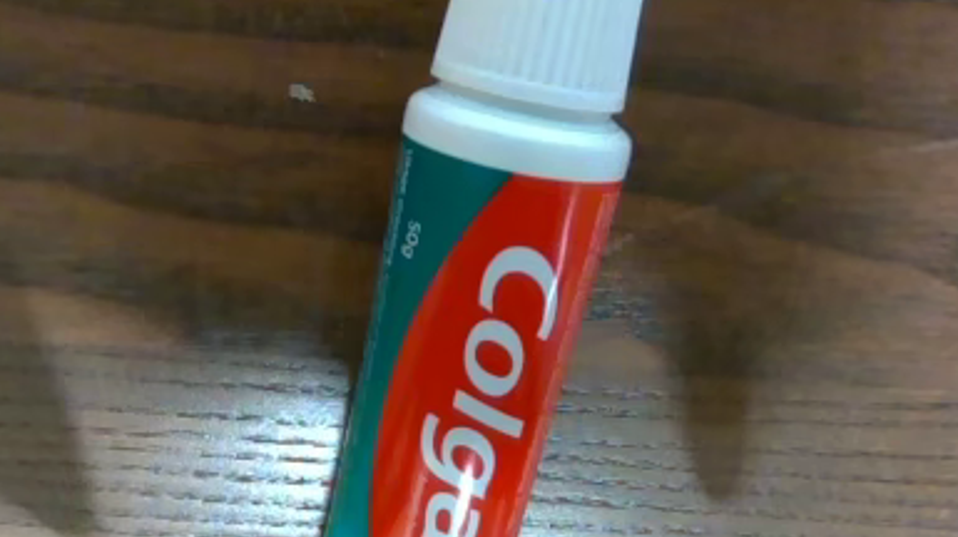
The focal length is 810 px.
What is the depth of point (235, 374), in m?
0.100
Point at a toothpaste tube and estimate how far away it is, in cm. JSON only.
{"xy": [518, 147], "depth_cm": 6.9}
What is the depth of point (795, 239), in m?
0.093
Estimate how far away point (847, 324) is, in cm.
9.7
